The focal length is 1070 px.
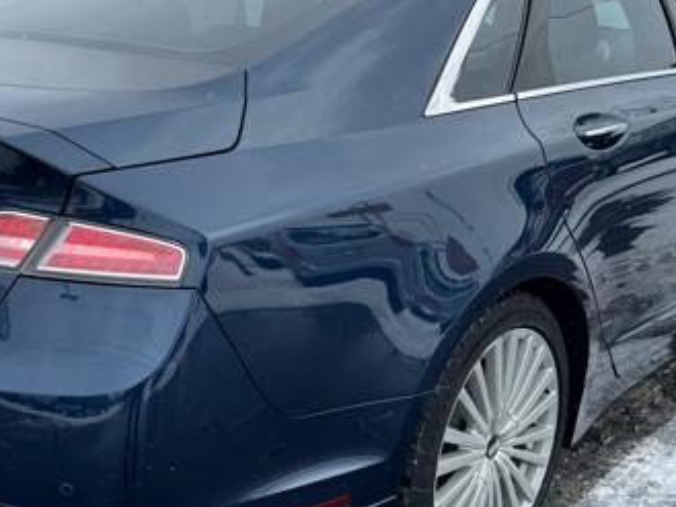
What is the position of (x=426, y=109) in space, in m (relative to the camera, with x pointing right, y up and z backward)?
(0.19, 0.31, -2.30)

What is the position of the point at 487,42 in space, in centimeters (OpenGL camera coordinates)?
(35, 50, -256)

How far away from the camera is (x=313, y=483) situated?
6.65 ft

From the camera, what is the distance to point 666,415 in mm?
3631

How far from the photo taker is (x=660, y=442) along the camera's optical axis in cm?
343

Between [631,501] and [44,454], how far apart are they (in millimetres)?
1868

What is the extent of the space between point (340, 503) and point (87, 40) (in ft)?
3.95

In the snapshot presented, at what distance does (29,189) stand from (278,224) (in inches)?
17.2

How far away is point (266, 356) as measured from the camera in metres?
1.89

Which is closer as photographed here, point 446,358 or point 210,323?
point 210,323

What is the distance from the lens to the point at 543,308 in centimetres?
258

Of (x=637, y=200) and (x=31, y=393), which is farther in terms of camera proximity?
(x=637, y=200)

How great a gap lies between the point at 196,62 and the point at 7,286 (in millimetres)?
664

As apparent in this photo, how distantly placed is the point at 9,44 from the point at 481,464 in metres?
1.47

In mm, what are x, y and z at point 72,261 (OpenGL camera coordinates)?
(-448, -14, -1787)

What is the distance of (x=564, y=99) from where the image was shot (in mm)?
2724

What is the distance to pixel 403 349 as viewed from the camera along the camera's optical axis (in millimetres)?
2114

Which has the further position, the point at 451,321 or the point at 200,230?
the point at 451,321

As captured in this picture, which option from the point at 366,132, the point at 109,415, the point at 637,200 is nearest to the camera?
the point at 109,415

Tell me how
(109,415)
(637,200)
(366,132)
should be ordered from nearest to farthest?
(109,415) → (366,132) → (637,200)

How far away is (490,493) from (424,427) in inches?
16.6

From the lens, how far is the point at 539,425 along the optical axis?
8.83 feet

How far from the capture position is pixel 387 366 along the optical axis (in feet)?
6.86
